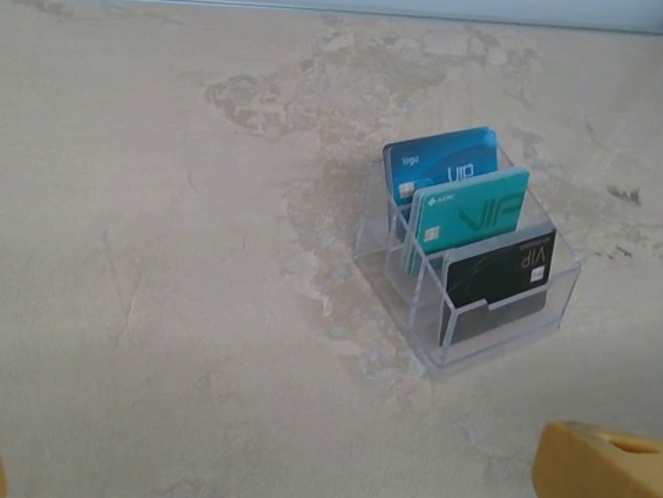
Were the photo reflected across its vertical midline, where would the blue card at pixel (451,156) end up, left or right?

Left.

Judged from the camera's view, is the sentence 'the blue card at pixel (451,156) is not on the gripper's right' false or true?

False.

